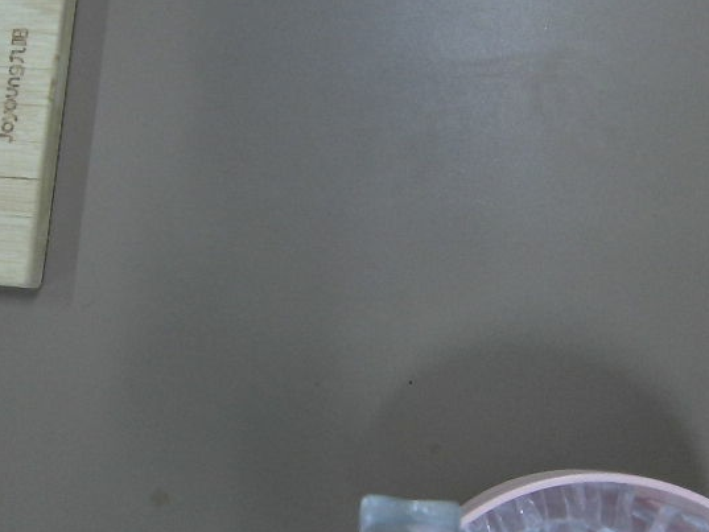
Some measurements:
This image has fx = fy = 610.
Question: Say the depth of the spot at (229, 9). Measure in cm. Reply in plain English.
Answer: The spot at (229, 9) sits about 38.0cm away.

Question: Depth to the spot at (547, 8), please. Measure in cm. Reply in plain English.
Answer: Somewhere near 37.0cm.

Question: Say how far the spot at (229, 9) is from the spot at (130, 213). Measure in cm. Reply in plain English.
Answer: About 14.2cm, straight-line.

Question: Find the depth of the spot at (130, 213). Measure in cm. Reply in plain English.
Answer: Its depth is about 37.5cm.

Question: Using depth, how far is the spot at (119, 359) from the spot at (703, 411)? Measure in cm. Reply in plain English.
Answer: It's about 34.2cm.

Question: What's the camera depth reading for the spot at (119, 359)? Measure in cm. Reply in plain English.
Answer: The camera is 36.9cm from the spot at (119, 359).

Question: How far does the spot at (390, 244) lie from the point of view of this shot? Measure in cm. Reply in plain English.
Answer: 36.5cm, roughly.

